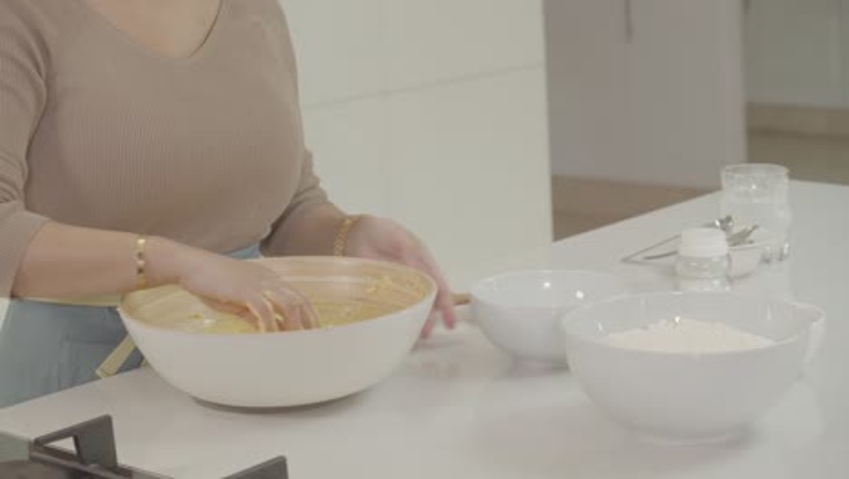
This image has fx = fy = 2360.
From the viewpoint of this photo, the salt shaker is 2.7 meters away.
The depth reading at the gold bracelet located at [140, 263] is 2.5 meters.
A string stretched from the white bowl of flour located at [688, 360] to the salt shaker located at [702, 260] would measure 0.5 meters.
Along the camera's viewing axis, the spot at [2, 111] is 2.6 meters out.
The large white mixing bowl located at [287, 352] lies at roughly 2.4 meters from the camera.
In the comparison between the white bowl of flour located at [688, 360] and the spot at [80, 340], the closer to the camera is the white bowl of flour located at [688, 360].
